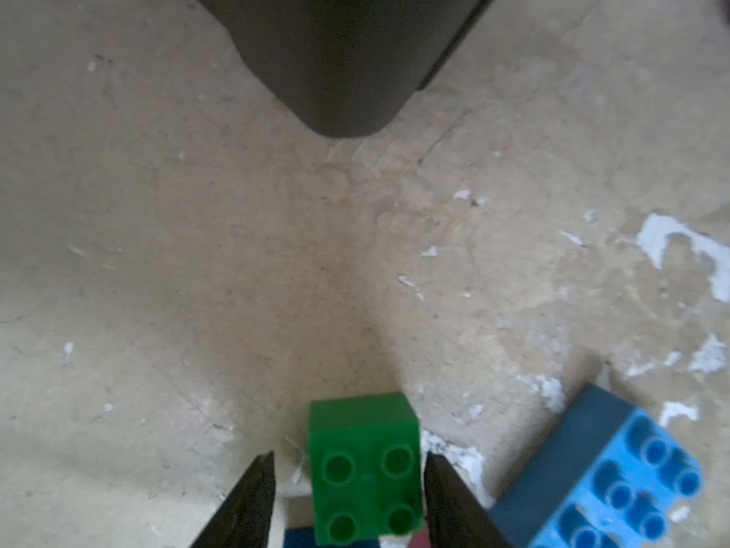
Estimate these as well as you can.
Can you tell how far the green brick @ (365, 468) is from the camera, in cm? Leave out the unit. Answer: 9.0
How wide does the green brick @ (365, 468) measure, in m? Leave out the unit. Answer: 0.030
